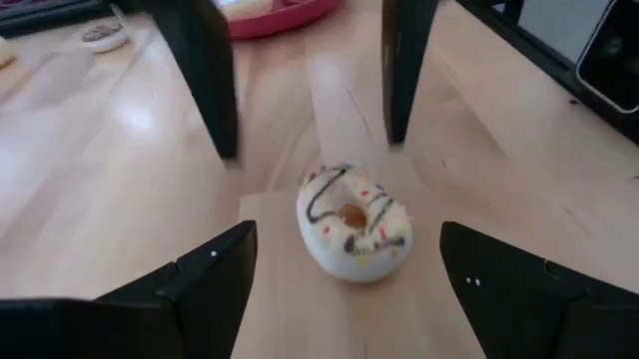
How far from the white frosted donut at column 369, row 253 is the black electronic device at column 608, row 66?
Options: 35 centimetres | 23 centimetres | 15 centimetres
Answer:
15 centimetres
